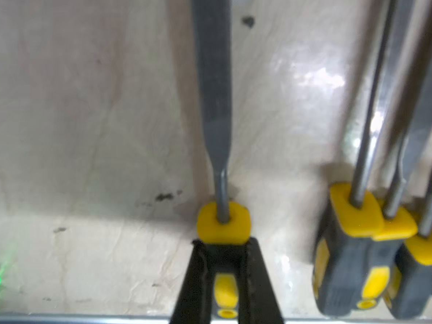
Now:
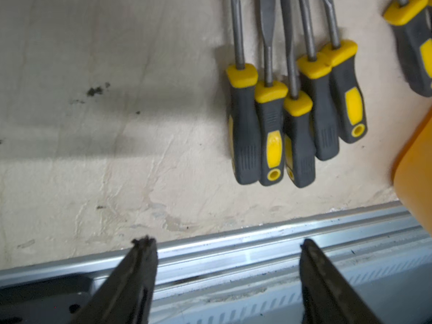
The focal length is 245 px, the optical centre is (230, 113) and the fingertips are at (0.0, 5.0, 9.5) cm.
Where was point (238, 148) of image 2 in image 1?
[330, 285]
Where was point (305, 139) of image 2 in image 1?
[424, 281]
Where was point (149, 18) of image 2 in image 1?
[241, 133]
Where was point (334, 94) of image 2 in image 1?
out of view
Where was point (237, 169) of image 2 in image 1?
[321, 298]
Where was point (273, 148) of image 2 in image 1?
[376, 282]
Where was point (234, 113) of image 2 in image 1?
[333, 248]
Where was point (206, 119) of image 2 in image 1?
[289, 229]
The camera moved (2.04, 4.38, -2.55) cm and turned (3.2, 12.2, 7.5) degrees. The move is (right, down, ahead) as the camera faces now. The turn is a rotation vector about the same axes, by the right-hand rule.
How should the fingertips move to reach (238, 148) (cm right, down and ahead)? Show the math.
Same point in image 1: (330, 285)
Lens distortion: small
Corrected for the turn = (330, 285) rotated by (-3.2, -12.2, -7.5) degrees = (297, 282)
Disparity in y = 282 - 148 = 134 px
Pixels from centre = 282 - 113 = 169 px
Depth = (focal length · move down - pixels from centre · move ahead) / disparity = (245 · 4.38 - 169 · (-2.55)) / 134 = (1073.1 - (-430.95)) / 134 = 1504.05 / 134 = 11.2 cm
Right of the camera = (x - centre x) · depth / focal length = (238 - 230) · 11.2 / 245 = 0.4 cm
Down from the camera = (y - centre y) · depth / focal length = (148 - 113) · 11.2 / 245 = 1.6 cm
Offset = (right, down, depth) - fingertips = (0.4, 1.6, 11.2) - (0.0, 5.0, 9.5) = (0.4, -3.4, 1.7) cm
Between the fingers? no
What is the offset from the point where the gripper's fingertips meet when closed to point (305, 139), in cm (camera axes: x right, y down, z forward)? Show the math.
Same point in image 1: (424, 281)
Lens distortion: small
Corrected for the turn = (424, 281) rotated by (-3.2, -12.2, -7.5) degrees = (373, 256)
Disparity in y = 256 - 139 = 117 px
Pixels from centre = 256 - 113 = 143 px
Depth = (focal length · move down - pixels from centre · move ahead) / disparity = (245 · 4.38 - 143 · (-2.55)) / 117 = (1073.1 - (-364.65)) / 117 = 1437.75 / 117 = 12.3 cm
Right of the camera = (x - centre x) · depth / focal length = (305 - 230) · 12.3 / 245 = 3.8 cm
Down from the camera = (y - centre y) · depth / focal length = (139 - 113) · 12.3 / 245 = 1.3 cm
Offset = (right, down, depth) - fingertips = (3.8, 1.3, 12.3) - (0.0, 5.0, 9.5) = (3.8, -3.7, 2.8) cm
Between the fingers? no
